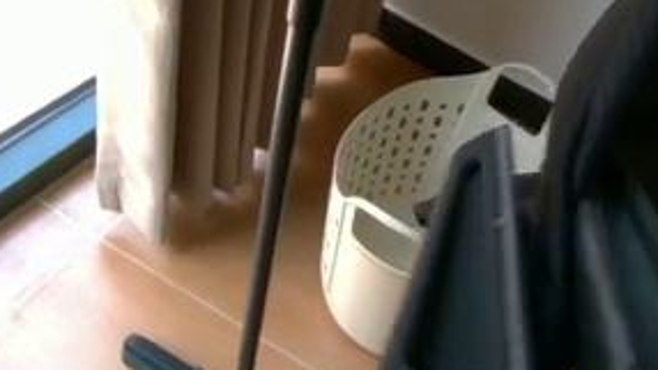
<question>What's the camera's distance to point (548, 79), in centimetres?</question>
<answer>That's 166.3 cm.</answer>
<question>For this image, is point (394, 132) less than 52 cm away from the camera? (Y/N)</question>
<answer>N</answer>
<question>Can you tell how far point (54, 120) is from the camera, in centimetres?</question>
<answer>It's about 147.8 cm away.</answer>
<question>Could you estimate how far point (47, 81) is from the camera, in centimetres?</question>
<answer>It's 145.1 cm away.</answer>
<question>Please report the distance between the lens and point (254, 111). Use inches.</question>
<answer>52.1 in, roughly.</answer>
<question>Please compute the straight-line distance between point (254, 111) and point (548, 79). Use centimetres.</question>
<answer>Roughly 72.3 cm in a straight line.</answer>
